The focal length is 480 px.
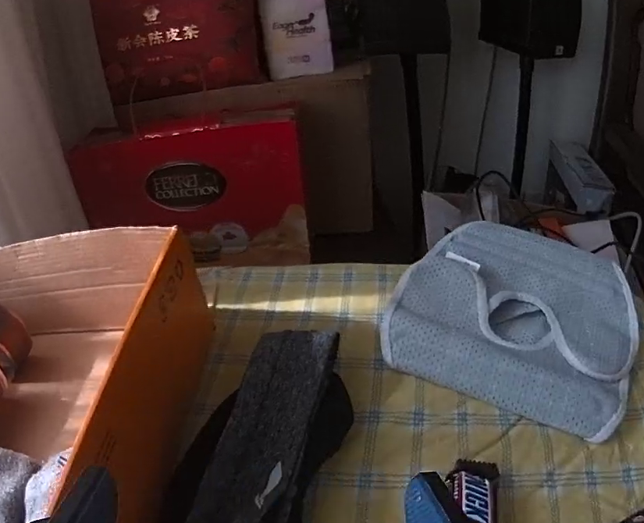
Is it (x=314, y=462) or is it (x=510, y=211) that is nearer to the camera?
(x=314, y=462)

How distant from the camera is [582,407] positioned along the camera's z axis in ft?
0.883

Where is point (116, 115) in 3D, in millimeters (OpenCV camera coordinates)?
(-300, -232, 660)

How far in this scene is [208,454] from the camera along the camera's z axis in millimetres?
267

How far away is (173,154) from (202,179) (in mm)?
52

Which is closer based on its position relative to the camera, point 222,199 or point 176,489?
point 176,489

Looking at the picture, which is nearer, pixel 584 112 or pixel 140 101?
pixel 140 101

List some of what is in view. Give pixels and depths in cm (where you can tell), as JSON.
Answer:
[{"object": "orange cardboard box", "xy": [148, 374], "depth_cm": 24.3}, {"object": "dark grey headband", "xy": [250, 498], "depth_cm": 22.8}, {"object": "grey mesh cap", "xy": [516, 336]}]

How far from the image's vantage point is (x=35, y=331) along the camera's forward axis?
0.380 metres

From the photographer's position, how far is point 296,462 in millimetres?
246

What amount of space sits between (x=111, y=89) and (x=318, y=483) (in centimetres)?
62.4

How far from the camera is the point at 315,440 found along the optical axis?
0.852 feet

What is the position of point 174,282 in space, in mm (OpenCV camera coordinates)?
(-92, 12, 291)

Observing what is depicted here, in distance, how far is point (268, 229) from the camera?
68.2 centimetres

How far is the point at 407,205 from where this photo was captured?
1.029 m

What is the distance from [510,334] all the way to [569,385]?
7.2 cm

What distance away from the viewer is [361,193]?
2.478ft

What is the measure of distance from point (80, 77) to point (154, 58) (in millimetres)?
122
